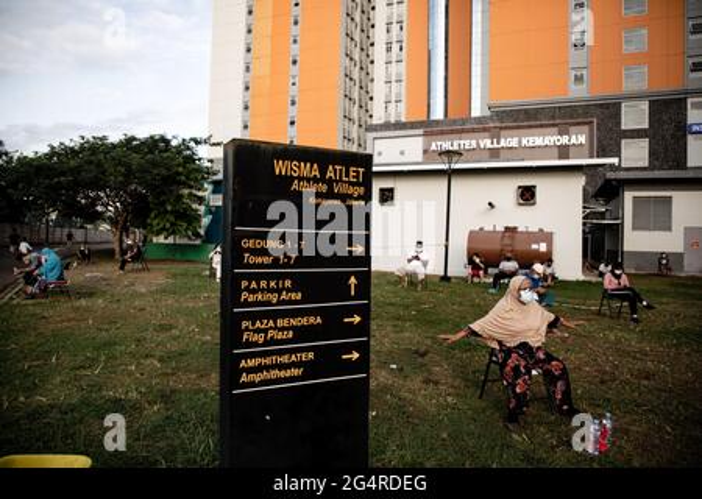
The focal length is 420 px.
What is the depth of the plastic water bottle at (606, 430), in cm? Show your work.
Edges: (607, 413), (603, 452)
Physical size ≈ 39.6 cm
Size in pixels = √((607 − 603)² + (452 − 413)²) = 39 px
Distance = focal length × physical size ÷ size in pixels = 420 × 39.6 ÷ 39 = 426.5 cm
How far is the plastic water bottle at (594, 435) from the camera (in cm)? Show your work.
Edges: (595, 419), (592, 455)
Physical size ≈ 35.3 cm
Size in pixels = √((595 − 592)² + (455 − 419)²) = 36 px
Distance = focal length × physical size ÷ size in pixels = 420 × 35.3 ÷ 36 = 411.8 cm
